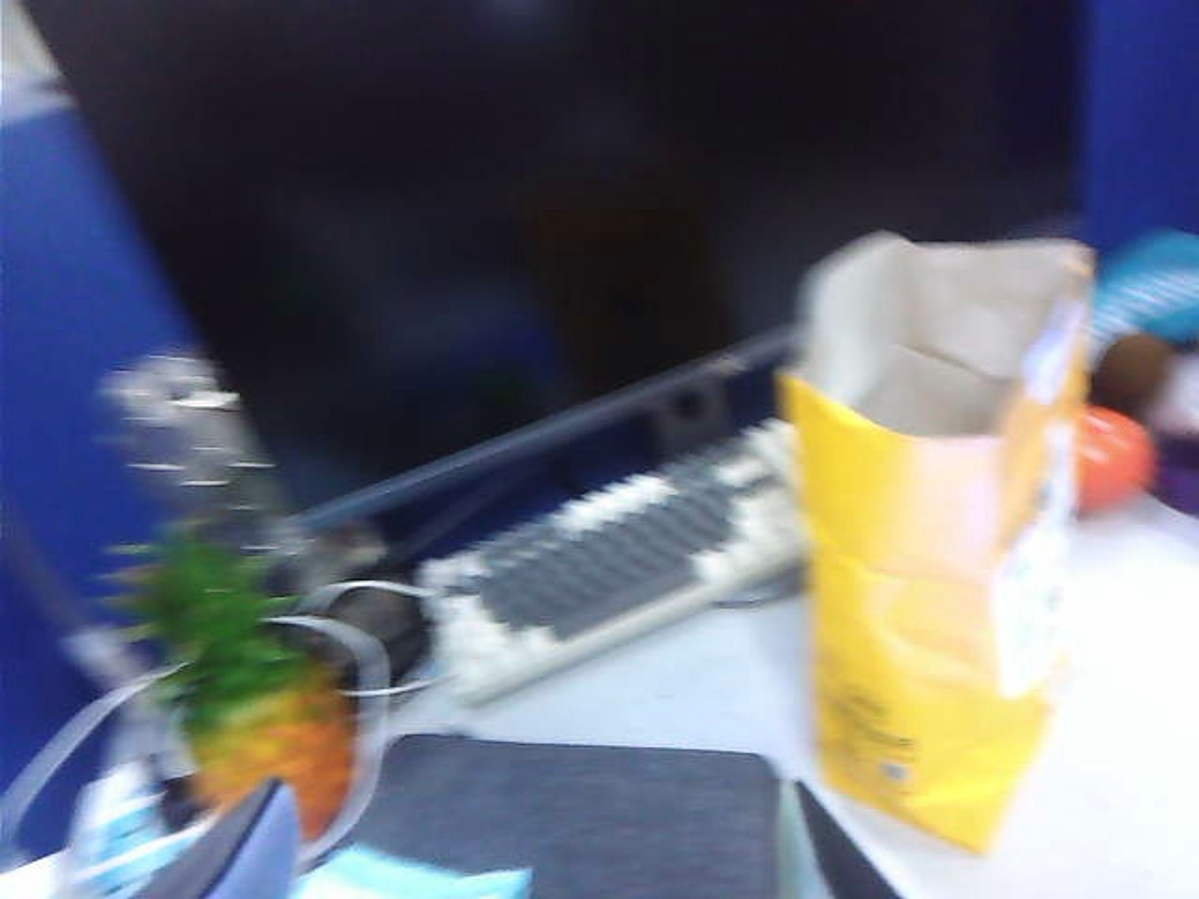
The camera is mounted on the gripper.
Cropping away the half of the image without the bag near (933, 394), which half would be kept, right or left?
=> right
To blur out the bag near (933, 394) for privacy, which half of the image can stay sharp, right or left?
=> left
